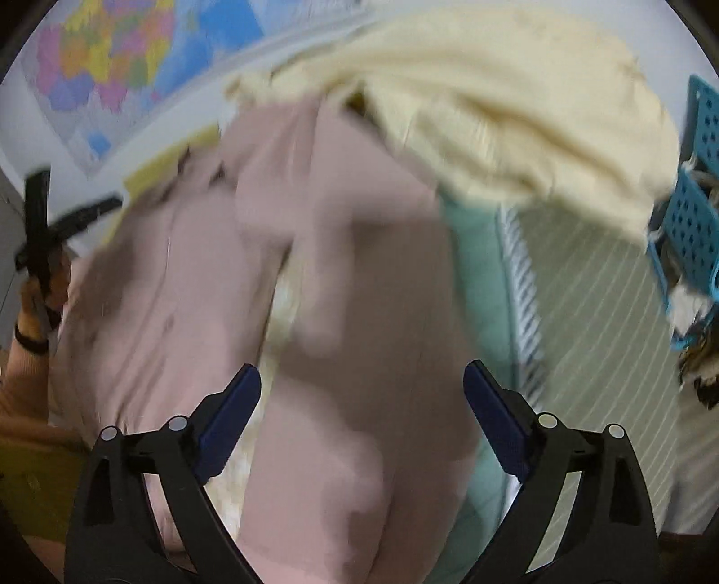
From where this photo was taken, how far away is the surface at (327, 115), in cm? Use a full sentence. The surface at (327, 115) has a depth from the camera of 18.5 centimetres.
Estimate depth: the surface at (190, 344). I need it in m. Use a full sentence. The camera is separated from the surface at (190, 344) by 0.196 metres.
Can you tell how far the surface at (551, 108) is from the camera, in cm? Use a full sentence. Relative to the camera, the surface at (551, 108) sits at a depth of 10.8 centimetres.
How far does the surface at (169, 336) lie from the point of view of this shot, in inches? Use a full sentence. Relative to the camera, the surface at (169, 336) sits at a depth of 8.2 inches.
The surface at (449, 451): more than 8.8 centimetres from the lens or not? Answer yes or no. yes
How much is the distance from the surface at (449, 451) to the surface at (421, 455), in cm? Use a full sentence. Going straight from the surface at (449, 451) to the surface at (421, 455) covers 1.4 centimetres.
